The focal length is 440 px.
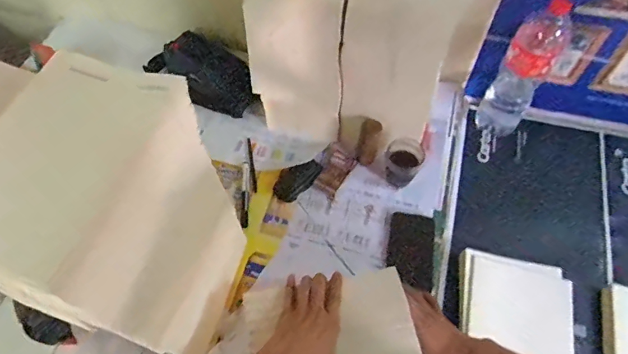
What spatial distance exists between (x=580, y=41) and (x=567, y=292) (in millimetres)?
479

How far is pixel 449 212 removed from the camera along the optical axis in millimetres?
905

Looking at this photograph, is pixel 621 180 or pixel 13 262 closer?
pixel 13 262

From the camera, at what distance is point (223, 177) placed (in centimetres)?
90.1

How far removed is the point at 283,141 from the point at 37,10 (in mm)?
955

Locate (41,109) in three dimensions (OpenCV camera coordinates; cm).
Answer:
(-24.7, -6.1, 37.6)

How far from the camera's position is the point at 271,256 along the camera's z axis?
838mm

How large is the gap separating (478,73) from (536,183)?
27.9 cm

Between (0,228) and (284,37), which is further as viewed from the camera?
(284,37)

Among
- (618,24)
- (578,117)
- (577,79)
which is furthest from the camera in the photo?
(578,117)

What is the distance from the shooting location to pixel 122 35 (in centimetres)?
107.3

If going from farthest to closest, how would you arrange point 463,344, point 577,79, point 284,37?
point 577,79 > point 284,37 > point 463,344

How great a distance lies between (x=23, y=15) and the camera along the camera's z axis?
131.5 cm

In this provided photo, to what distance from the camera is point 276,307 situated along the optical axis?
61.5cm

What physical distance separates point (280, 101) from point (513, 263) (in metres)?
0.534

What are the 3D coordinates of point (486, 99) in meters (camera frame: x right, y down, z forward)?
(0.385, -0.176, 1.013)

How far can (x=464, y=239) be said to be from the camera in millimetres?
1041

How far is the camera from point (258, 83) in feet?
2.829

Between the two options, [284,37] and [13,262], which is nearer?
[13,262]

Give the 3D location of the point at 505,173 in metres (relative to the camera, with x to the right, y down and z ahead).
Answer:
(0.435, -0.009, 1.045)

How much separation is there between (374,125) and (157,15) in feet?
1.989

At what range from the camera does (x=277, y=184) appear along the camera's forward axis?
2.951 ft

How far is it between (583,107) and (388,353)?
31.35 inches
